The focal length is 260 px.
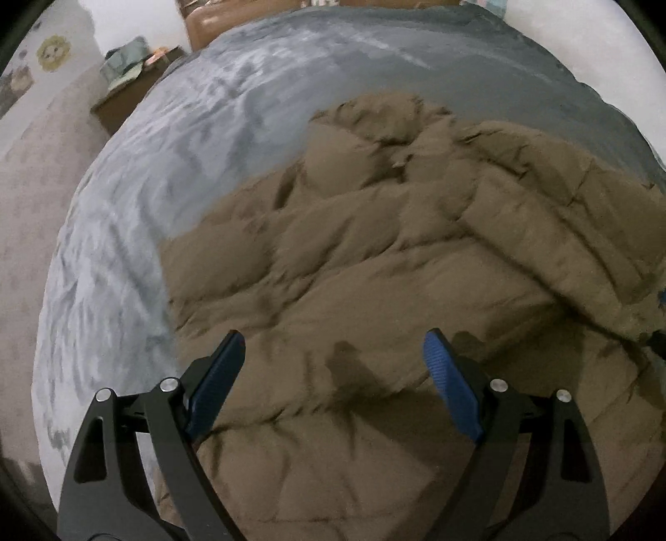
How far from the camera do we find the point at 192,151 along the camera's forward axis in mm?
332

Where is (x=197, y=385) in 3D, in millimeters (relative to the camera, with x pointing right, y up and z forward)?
(-45, -39, 72)

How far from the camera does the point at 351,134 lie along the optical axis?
23.3cm

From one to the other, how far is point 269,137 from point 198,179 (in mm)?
122

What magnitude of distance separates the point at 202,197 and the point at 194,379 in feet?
0.831

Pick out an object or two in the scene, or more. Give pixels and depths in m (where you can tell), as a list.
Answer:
- large brown quilted puffer jacket (374, 271)
- grey bedspread (145, 187): 0.292 m

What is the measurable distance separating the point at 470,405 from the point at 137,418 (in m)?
0.108

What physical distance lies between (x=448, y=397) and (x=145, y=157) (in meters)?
0.531

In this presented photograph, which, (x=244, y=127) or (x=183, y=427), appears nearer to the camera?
(x=183, y=427)

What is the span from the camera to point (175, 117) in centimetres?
44.8

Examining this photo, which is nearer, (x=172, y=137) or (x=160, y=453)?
(x=160, y=453)

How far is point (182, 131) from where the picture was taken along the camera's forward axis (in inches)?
15.27

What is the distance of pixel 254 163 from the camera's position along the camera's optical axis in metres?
0.300

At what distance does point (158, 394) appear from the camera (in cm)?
6.3

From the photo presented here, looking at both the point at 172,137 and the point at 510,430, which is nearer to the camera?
the point at 510,430

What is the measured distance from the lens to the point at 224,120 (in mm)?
392

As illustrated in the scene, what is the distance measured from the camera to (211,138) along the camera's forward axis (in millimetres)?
352

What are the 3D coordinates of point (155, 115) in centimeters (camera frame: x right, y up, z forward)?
(-51.0, 44.9, 50.8)
